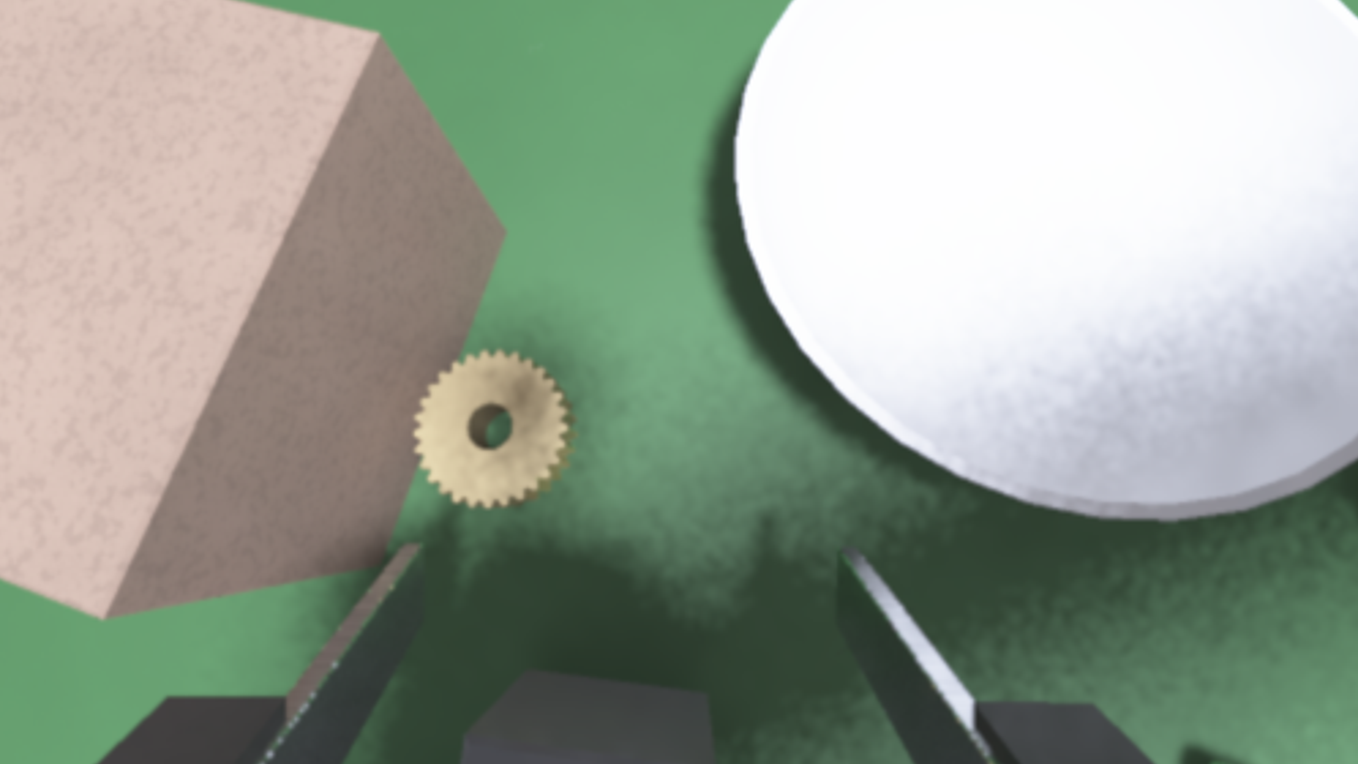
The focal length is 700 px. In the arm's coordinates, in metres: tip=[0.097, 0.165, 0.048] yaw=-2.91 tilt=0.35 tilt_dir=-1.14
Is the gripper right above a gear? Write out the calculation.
Gear: at (470, 421)
Spot straight below the gripper: (645, 562)
Error right in the picture ~ -0.043 m
Error up in the picture ~ 0.034 m
Picture right, in the arm's axes = (cos(yaw), sin(yaw)) = (cos(-2.91), sin(-2.91)) = (-0.973, -0.230)
Picture up, in the arm's axes = (-sin(yaw), cos(yaw)) = (0.230, -0.973)
Move = error right * picture right + error up * picture up = -0.043 * (-0.973, -0.230) + 0.034 * (0.230, -0.973) = (0.050, -0.023) m
Target = tip + move = (0.097, 0.165) + (0.050, -0.023) = (0.147, 0.142) m
Length of the move = sqrt(0.050**2 + (-0.023)**2) = 0.055 m
Lined up (within 0.02 m)? 0.055 >= 0.02, so no
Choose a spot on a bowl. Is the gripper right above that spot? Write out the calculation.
Bowl: at (1083, 203)
Spot straight below the gripper: (645, 562)
Error right in the picture ~ 0.122 m
Error up in the picture ~ 0.096 m
Picture right, in the arm's axes = (cos(yaw), sin(yaw)) = (cos(-2.91), sin(-2.91)) = (-0.973, -0.230)
Picture up, in the arm's axes = (-sin(yaw), cos(yaw)) = (0.230, -0.973)
Move = error right * picture right + error up * picture up = 0.122 * (-0.973, -0.230) + 0.096 * (0.230, -0.973) = (-0.097, -0.121) m
Target = tip + move = (0.097, 0.165) + (-0.097, -0.121) = (0.000, 0.044) m
Length of the move = sqrt((-0.097)**2 + (-0.121)**2) = 0.155 m
Lined up (within 0.02 m)? 0.155 >= 0.02, so no
